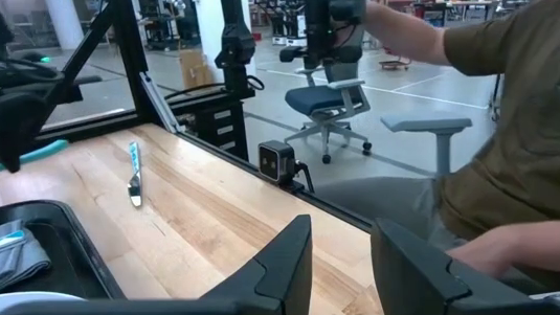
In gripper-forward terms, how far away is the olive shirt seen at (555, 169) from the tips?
The olive shirt lies ahead of the gripper tips, along the gripper axis, by 30.0 centimeters.
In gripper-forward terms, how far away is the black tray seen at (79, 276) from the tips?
The black tray lies ahead of the gripper tips, along the gripper axis, by 16.0 centimeters.
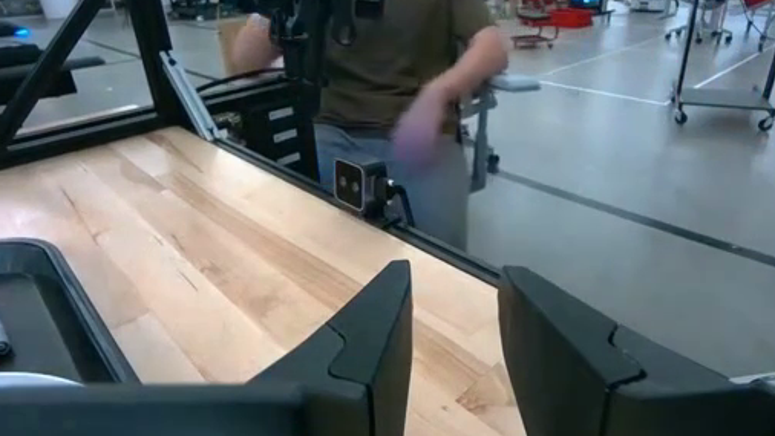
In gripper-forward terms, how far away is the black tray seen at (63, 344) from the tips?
The black tray lies ahead of the gripper tips, along the gripper axis, by 16.7 centimeters.
